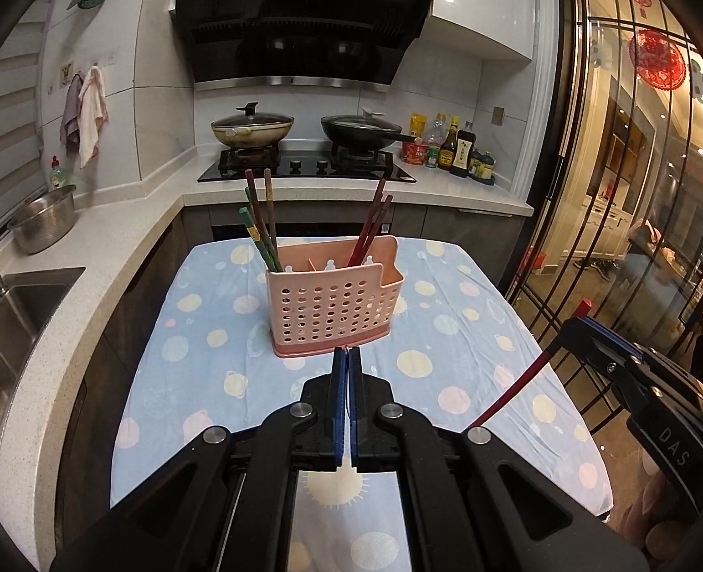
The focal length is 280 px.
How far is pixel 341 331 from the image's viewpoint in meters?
0.393

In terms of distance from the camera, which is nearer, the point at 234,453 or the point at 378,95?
the point at 234,453

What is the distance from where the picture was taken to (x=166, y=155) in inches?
31.04

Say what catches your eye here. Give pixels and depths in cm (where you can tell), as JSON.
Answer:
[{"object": "steel bowl", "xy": [43, 218]}, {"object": "blue spotted tablecloth", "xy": [209, 350], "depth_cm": 36.7}, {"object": "pink perforated utensil basket", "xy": [330, 304], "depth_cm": 35.3}]

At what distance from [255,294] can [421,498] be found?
46.7 cm

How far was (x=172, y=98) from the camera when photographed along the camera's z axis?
72.2 centimetres

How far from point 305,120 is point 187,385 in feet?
4.036

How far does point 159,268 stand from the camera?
1.885 feet

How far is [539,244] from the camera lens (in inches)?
39.92

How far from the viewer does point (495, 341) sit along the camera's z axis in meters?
0.452

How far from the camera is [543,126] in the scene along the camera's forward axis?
32.34 inches

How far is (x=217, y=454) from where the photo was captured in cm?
5.9

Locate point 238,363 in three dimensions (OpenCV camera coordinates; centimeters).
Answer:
(-15.8, 10.9, 36.0)

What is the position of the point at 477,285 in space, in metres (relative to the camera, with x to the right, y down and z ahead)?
(0.282, 0.000, 0.586)

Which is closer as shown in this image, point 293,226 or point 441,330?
point 441,330

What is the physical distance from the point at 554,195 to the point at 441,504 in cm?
125.8

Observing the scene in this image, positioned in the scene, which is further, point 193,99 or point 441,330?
point 193,99

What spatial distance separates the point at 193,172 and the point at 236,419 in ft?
3.053
